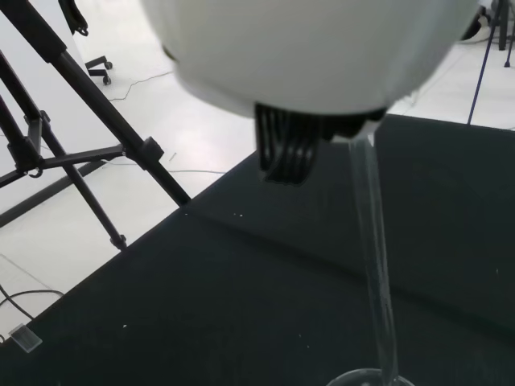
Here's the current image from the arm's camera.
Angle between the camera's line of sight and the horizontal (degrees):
33
